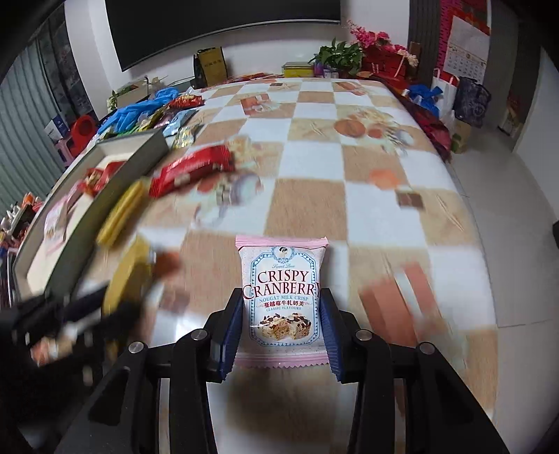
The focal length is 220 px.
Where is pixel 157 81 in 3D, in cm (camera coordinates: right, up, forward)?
(-103.3, 130.2, 119.9)

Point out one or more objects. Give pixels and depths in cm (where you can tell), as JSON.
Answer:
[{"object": "floor", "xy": [506, 196]}, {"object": "pink Crispy Cranberry nougat packet", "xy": [284, 301], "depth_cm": 11.1}]

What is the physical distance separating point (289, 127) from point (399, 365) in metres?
0.262

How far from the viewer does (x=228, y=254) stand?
0.491 feet

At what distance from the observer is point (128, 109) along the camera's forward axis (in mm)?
319

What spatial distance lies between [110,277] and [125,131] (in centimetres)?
36.8

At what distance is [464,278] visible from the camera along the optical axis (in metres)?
0.117

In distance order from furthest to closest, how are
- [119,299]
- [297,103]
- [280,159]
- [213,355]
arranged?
[297,103] > [280,159] > [119,299] > [213,355]

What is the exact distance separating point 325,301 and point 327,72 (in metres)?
1.337

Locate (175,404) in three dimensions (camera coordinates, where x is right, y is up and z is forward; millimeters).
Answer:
(-29, -45, 41)

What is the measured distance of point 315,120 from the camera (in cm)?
25.2

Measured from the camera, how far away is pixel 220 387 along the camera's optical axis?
0.100m

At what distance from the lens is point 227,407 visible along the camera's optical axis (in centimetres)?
9.3

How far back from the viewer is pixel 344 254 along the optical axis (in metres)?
0.142

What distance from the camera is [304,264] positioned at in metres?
0.120

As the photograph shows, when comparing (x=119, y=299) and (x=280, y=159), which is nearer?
(x=119, y=299)

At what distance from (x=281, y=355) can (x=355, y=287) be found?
62 mm

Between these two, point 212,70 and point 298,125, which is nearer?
point 298,125
